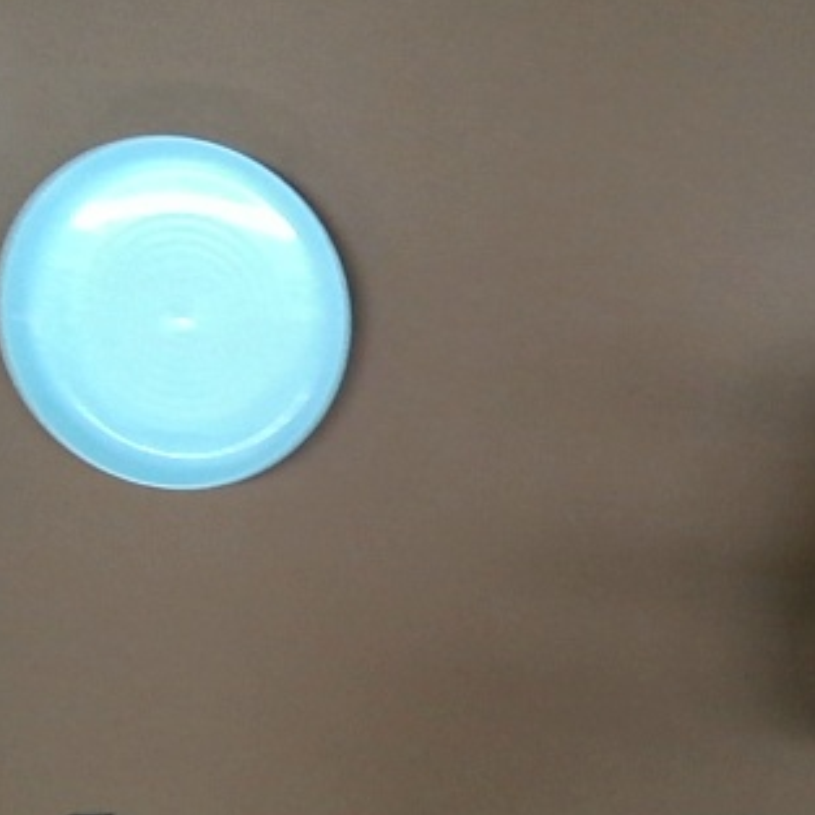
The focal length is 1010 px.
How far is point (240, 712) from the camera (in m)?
0.604
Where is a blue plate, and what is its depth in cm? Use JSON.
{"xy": [175, 311], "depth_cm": 54.7}
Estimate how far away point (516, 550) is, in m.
0.587
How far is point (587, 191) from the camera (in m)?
0.546
